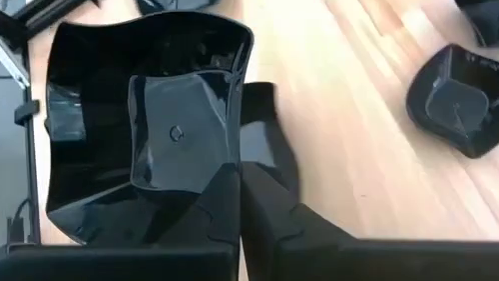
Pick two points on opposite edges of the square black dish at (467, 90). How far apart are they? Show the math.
Physical span ≈ 8.3 cm
Edge pixels: (442, 137), (490, 59)
Span in pixels = √((490 - 442)² + (137 - 59)²) = 92 px
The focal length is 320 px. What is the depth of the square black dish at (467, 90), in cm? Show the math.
Depth = focal length × physical span / span in pixels = 320 × 8.3 / 92 = 28.9 cm
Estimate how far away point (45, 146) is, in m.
0.54
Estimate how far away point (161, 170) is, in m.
0.14
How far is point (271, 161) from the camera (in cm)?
17.9
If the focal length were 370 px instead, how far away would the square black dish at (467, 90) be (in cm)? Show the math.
Depth = focal length × physical span / span in pixels = 370 × 8.3 / 92 = 33.4 cm
